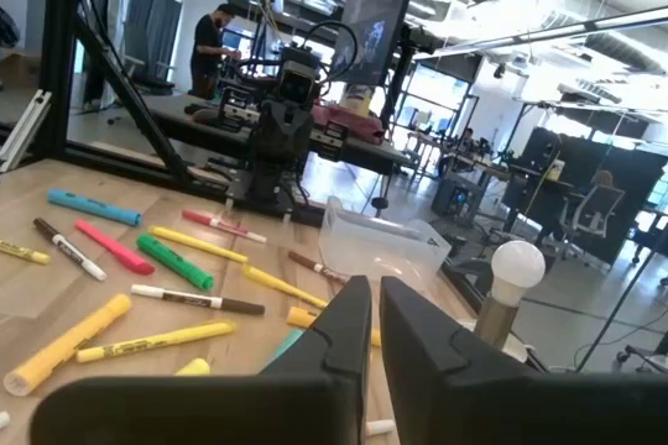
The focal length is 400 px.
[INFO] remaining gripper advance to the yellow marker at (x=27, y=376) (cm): 11
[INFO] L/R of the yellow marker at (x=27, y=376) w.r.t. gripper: left
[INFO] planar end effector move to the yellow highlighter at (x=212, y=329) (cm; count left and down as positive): [+13, +17]
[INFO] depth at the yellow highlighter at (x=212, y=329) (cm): 38
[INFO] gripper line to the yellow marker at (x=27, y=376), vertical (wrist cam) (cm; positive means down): +13
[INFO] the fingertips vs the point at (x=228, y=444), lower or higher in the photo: higher
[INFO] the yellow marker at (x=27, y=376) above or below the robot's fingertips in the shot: below
